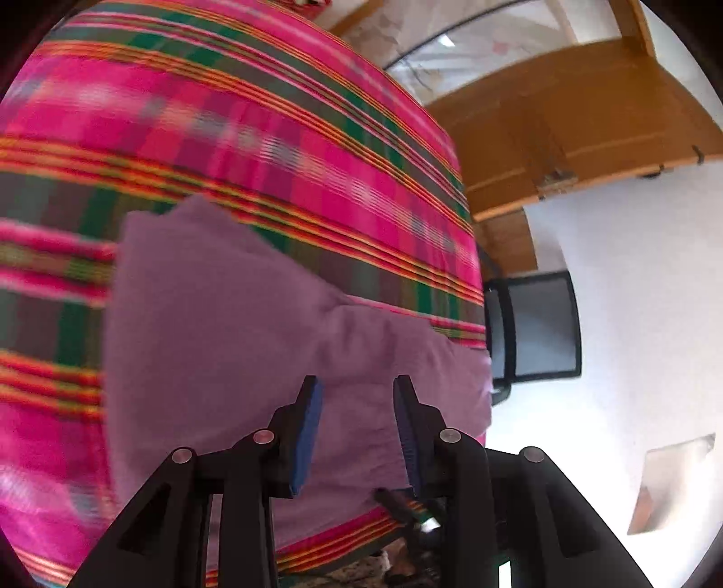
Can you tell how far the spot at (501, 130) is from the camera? Looks like 967 mm.
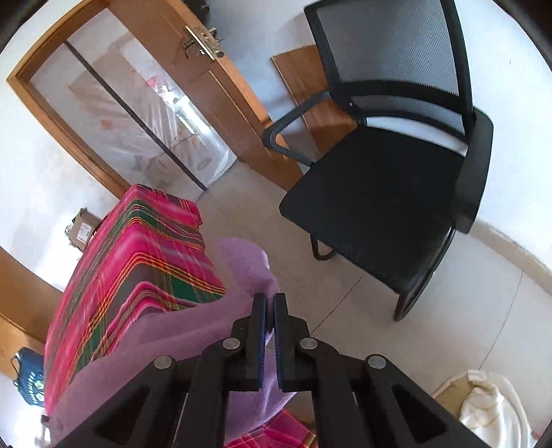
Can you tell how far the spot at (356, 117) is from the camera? Looks like 672 mm.
